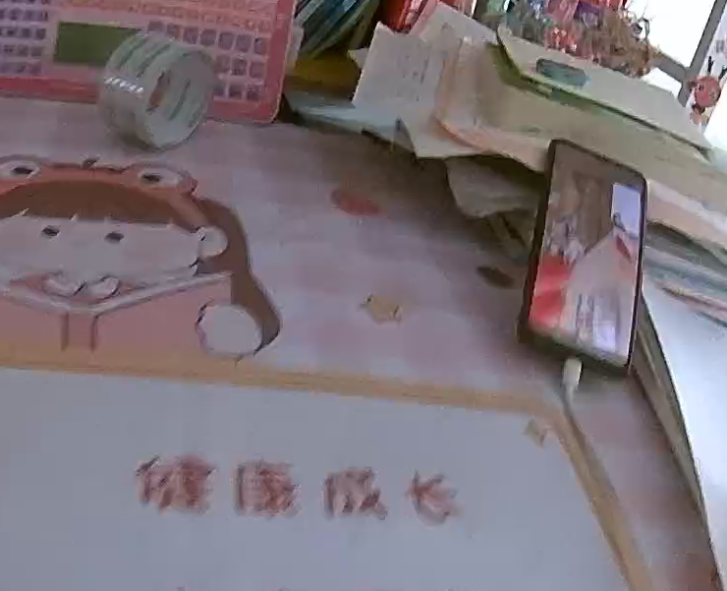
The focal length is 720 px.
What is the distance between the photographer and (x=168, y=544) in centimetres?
24.7

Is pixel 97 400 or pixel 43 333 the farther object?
pixel 43 333

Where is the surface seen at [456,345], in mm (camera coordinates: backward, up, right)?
(-420, -27, 53)

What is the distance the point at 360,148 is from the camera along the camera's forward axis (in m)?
0.642

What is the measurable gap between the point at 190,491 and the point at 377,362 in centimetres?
13.9

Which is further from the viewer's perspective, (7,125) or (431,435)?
(7,125)

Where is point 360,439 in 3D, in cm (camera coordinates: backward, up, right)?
(-32.8, -6.4, -0.1)

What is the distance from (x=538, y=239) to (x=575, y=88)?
0.513ft

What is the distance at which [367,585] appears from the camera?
0.857ft

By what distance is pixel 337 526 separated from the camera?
28.1cm

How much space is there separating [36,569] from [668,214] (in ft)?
1.507

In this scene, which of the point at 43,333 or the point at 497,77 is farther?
the point at 497,77

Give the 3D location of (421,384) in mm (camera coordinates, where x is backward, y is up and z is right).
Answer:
(-378, -45, 30)

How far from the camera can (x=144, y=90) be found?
47.4cm

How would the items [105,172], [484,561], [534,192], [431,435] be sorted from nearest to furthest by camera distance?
[484,561]
[431,435]
[105,172]
[534,192]

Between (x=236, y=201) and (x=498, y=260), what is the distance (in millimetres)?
193

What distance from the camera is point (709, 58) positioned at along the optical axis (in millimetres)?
670

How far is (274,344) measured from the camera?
0.366m

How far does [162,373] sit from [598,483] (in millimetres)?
226

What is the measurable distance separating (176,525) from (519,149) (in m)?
0.353

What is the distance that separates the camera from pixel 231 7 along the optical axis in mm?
591

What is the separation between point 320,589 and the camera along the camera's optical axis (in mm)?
253

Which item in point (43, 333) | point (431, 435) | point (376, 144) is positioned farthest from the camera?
point (376, 144)
